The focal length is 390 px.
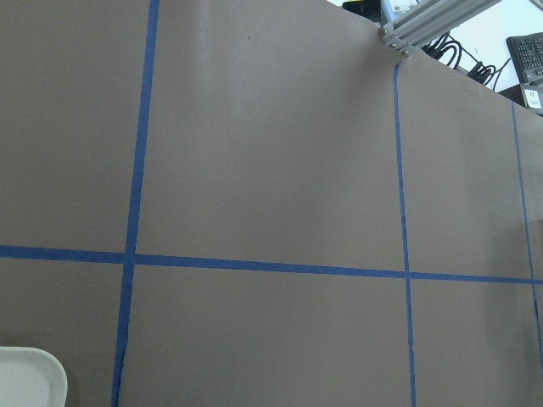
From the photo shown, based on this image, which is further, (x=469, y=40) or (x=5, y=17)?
(x=469, y=40)

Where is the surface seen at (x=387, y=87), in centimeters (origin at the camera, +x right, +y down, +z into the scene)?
(18.5, -19.0, 63.4)

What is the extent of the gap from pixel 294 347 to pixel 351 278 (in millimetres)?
123

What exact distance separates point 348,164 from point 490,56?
808mm

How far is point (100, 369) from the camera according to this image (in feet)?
1.12

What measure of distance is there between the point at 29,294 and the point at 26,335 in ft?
0.10

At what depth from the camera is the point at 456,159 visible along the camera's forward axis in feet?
2.34

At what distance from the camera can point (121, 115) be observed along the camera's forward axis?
389mm

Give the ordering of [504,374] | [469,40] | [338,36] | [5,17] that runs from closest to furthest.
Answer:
[5,17]
[338,36]
[504,374]
[469,40]

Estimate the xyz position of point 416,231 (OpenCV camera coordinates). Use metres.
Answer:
(0.224, 0.041, 0.613)

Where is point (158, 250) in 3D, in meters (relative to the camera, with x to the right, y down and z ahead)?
(-0.111, 0.044, 0.386)

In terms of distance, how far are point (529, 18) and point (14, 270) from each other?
160.2 cm

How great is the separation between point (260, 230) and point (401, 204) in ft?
0.86

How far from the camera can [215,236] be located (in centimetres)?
42.3

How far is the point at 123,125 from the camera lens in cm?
38.8

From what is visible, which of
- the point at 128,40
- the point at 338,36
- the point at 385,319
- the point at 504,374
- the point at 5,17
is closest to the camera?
the point at 5,17

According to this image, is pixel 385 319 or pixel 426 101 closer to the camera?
pixel 385 319

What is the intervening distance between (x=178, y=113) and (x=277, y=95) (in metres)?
0.14

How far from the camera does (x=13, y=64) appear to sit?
34.3cm

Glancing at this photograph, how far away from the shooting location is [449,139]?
71.1cm

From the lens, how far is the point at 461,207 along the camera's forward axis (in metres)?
0.69

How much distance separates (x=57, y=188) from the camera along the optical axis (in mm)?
346

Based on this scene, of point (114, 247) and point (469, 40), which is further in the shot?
point (469, 40)
